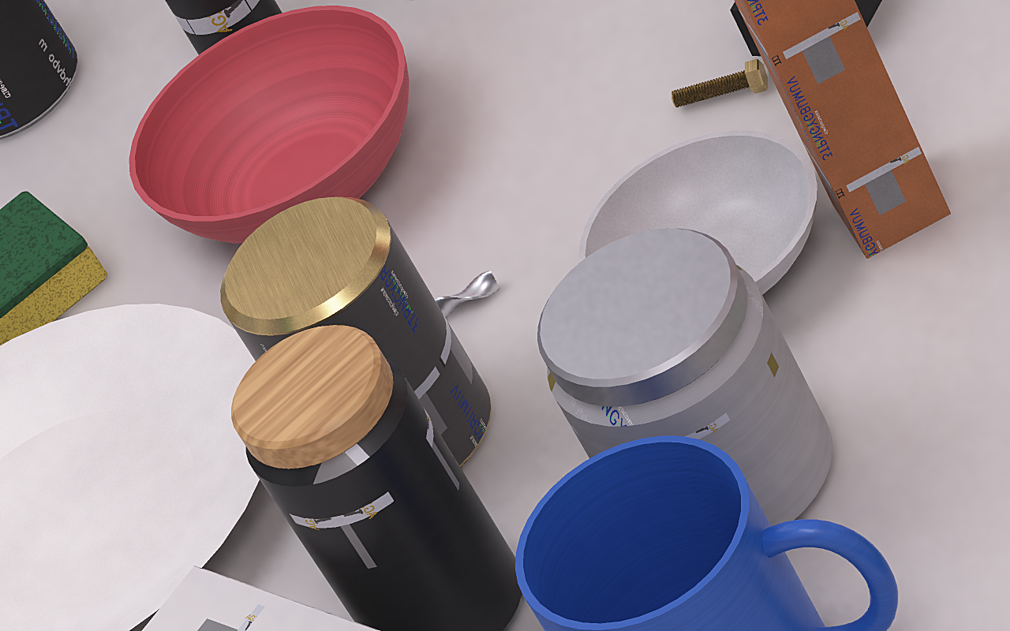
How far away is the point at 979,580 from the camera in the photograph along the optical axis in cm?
135.6

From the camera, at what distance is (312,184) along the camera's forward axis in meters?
1.604

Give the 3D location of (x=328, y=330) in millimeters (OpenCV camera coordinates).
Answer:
(-66, 6, 1382)

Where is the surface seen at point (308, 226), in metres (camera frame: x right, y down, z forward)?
(-0.078, -0.035, 1.477)

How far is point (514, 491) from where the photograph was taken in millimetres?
1488

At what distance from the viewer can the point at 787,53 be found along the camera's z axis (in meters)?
1.428

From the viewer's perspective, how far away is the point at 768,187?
153.7 centimetres

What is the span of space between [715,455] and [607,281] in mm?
107

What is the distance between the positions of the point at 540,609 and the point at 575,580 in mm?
58

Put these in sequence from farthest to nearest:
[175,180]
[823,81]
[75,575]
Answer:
[175,180]
[75,575]
[823,81]

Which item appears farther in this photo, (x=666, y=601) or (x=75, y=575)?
(x=75, y=575)

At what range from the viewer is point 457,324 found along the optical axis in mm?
1574

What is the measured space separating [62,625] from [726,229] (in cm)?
31.9

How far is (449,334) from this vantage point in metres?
1.496

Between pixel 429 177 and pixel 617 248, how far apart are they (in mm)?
263

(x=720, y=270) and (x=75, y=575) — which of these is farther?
(x=75, y=575)

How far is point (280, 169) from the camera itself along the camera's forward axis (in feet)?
5.554
